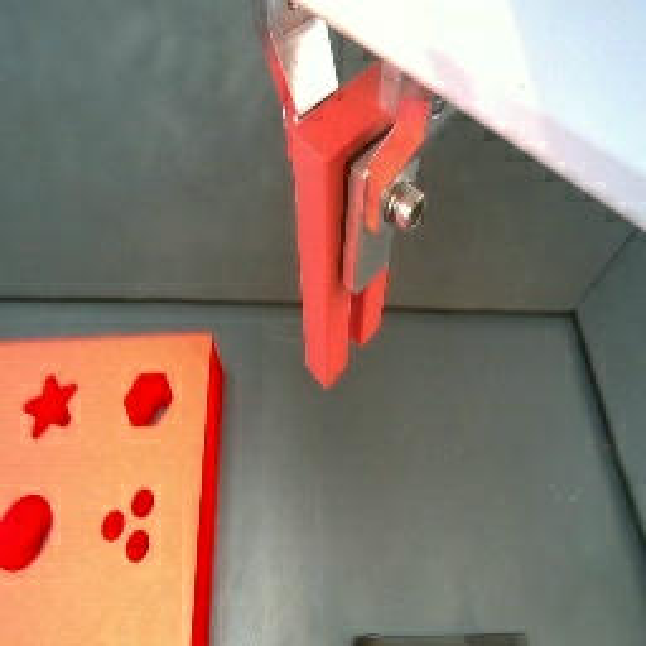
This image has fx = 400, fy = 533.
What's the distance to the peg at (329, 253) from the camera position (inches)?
Approx. 5.4 in
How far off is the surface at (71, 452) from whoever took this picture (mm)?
Approx. 273 mm
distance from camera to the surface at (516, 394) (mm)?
Approx. 353 mm
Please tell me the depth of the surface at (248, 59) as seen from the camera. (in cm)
Approx. 33.2 cm
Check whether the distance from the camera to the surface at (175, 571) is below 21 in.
Yes
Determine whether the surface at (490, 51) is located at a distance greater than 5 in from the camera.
No
